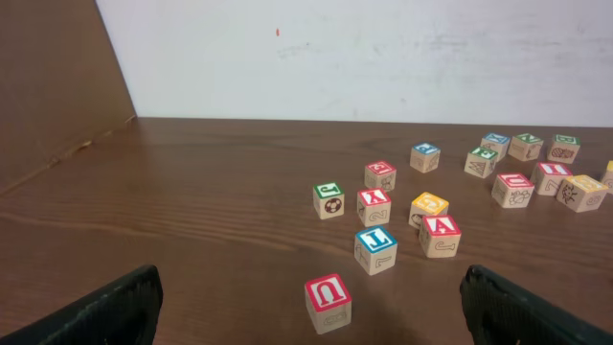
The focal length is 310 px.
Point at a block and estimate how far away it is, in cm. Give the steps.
Pixel: (327, 293)
Endpoints: (307, 310), (350, 296)
Size in the image = √((350 − 307)² + (310 − 296)²) = 45 px
True size ≈ 3.6 cm
Depth = focal length × true size ÷ size in the image = 310 × 3.6 ÷ 45 = 24.8 cm
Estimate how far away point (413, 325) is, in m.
0.253
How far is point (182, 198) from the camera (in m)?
0.424
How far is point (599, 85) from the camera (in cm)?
50.8
